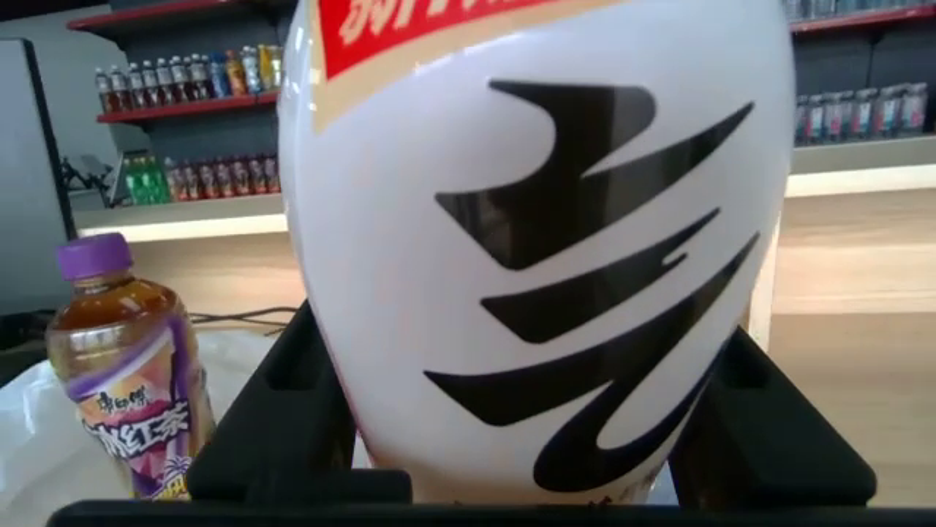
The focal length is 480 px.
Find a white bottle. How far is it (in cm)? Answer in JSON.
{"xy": [534, 151], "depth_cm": 4.9}
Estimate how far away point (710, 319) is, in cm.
6.3
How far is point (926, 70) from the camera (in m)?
1.667
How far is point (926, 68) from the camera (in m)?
1.662
